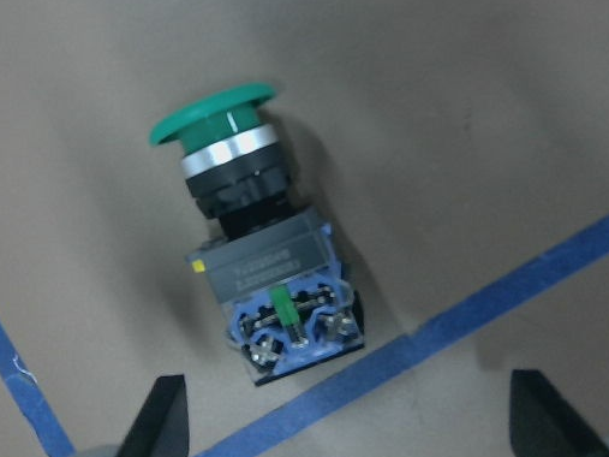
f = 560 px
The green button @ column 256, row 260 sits 1.8 inches from the gripper's fingertips.
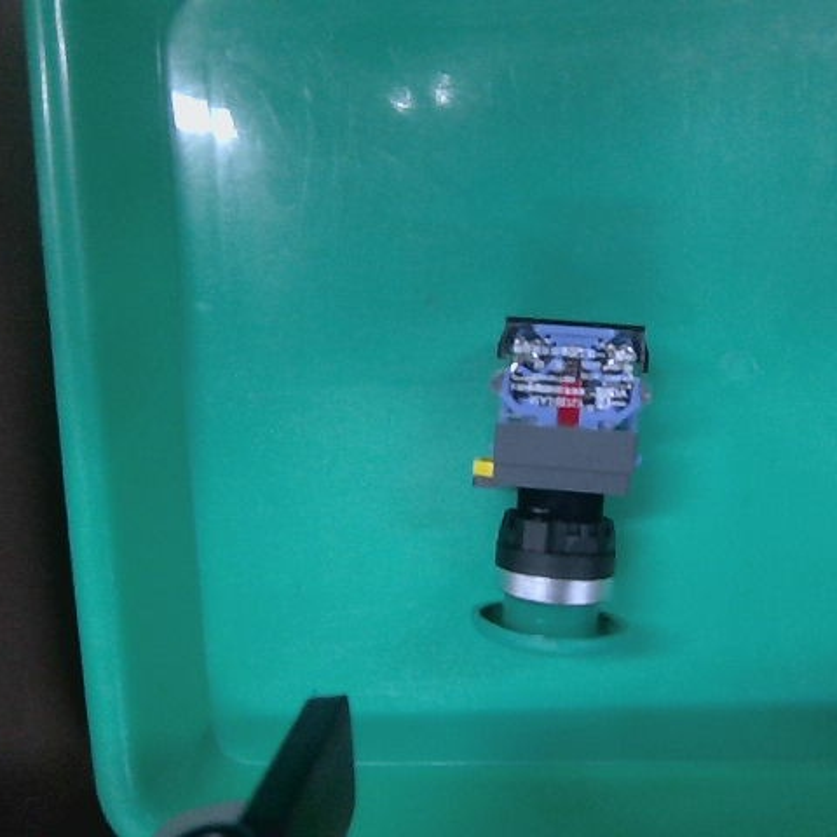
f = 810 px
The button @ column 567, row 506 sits 1.9 inches from the gripper's fingertips.
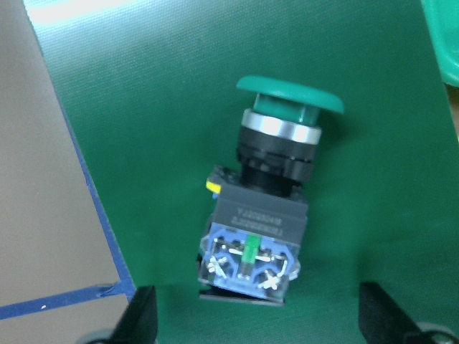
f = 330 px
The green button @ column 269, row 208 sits 2.7 inches from the gripper's fingertips.
